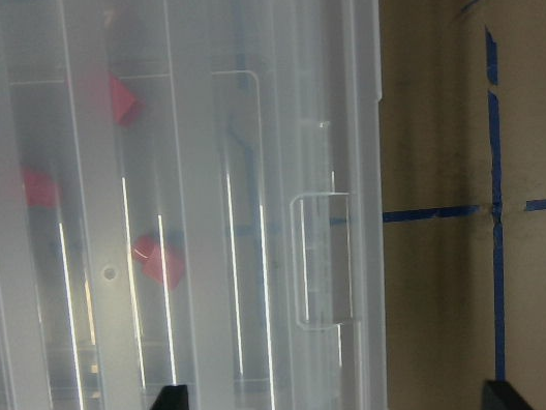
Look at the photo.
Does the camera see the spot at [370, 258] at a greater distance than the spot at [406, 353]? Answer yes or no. No
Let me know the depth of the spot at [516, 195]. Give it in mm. 463 millimeters
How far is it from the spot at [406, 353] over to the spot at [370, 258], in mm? 222 millimeters
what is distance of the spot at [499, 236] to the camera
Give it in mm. 468 millimeters
